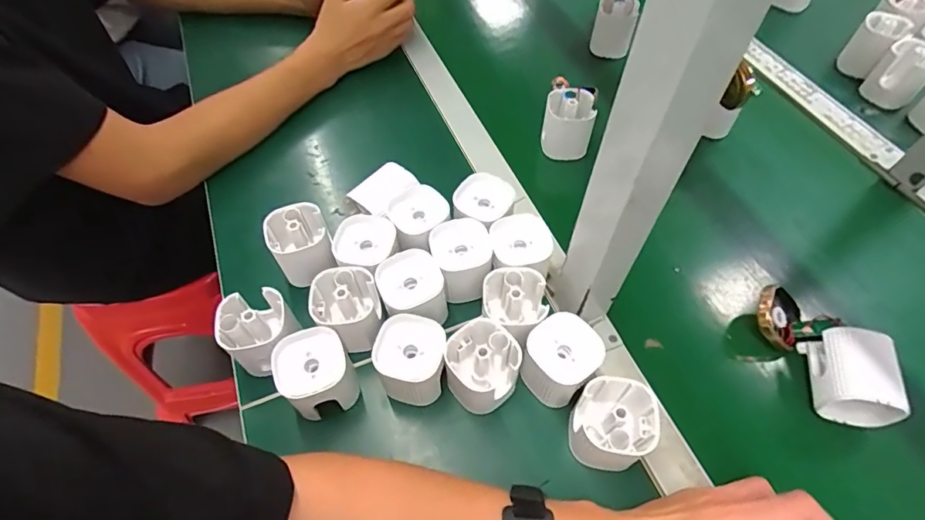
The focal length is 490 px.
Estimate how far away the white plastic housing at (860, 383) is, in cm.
40.4
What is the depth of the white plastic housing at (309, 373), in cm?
40.3
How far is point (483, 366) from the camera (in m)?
0.38
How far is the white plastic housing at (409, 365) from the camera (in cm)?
40.5
